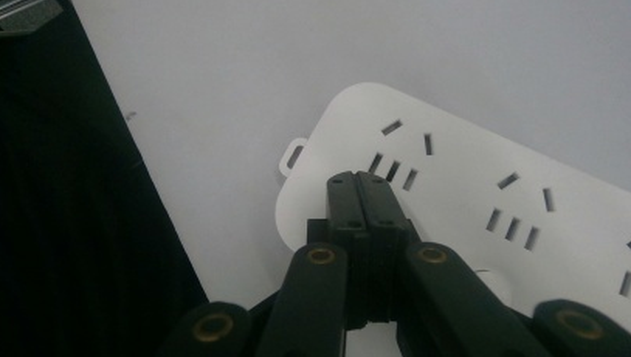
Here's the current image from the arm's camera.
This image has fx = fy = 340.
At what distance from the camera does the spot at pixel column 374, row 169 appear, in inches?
4.5 in
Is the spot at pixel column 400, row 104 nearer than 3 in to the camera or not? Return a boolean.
False
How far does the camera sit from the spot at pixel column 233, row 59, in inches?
6.4 in
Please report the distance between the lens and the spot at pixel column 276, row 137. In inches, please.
6.0 in
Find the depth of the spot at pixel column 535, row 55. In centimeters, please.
15.6 cm
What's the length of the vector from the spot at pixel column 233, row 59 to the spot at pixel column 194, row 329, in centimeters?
13.7 cm
